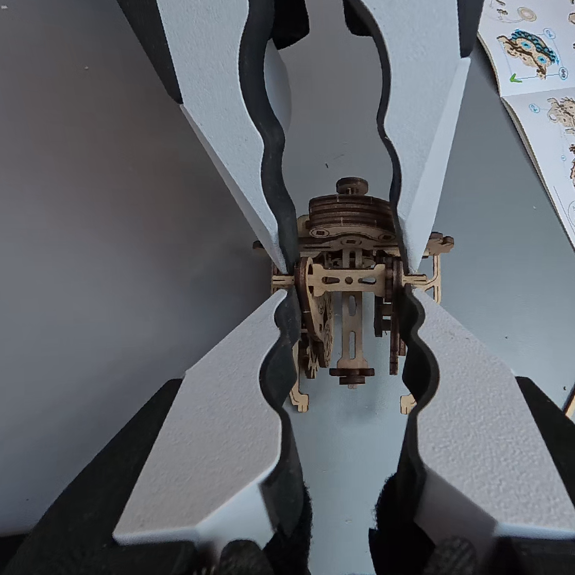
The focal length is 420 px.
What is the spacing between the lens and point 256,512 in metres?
0.07

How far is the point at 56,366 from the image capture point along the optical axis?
0.608 ft

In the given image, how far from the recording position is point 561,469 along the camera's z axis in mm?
62

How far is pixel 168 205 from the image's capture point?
217mm

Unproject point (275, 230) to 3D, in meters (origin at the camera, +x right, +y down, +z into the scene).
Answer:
(-0.003, -0.017, 0.137)

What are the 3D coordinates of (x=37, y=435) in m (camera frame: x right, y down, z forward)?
(-0.095, 0.059, 0.175)

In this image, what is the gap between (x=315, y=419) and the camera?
18.7 centimetres

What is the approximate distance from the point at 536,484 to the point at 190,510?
0.06m

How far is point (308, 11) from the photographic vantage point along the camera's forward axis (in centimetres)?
27.3

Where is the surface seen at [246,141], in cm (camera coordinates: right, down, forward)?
(-1.1, -4.1, 12.7)

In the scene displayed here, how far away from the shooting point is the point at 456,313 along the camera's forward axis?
214 mm

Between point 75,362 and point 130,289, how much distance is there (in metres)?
0.04

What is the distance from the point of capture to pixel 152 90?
9.38 inches

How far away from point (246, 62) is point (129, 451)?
0.10 m

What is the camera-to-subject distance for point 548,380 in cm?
20.6
